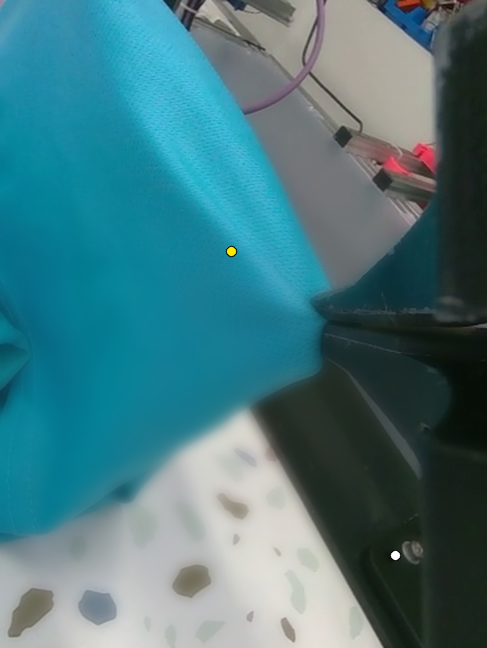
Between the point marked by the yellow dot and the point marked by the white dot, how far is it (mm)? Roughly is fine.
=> 253
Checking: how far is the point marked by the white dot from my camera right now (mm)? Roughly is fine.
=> 316
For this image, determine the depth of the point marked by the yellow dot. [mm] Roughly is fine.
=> 140
